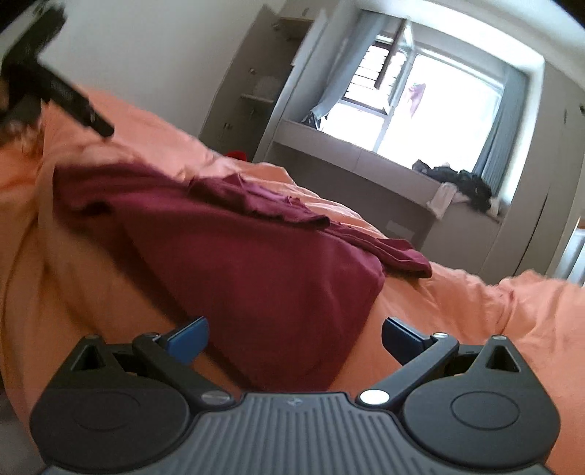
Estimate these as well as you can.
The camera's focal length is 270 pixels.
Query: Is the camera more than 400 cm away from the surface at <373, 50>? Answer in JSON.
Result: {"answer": false}
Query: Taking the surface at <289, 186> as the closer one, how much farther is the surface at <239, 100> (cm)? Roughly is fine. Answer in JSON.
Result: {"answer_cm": 139}
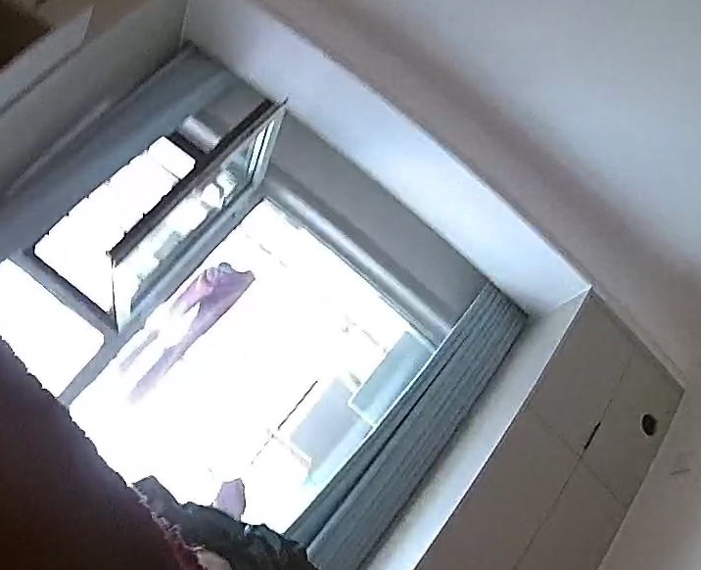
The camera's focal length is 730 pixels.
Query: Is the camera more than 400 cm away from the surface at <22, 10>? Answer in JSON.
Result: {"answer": false}
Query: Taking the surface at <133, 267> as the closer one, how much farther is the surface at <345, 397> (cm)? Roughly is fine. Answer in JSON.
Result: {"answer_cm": 80}
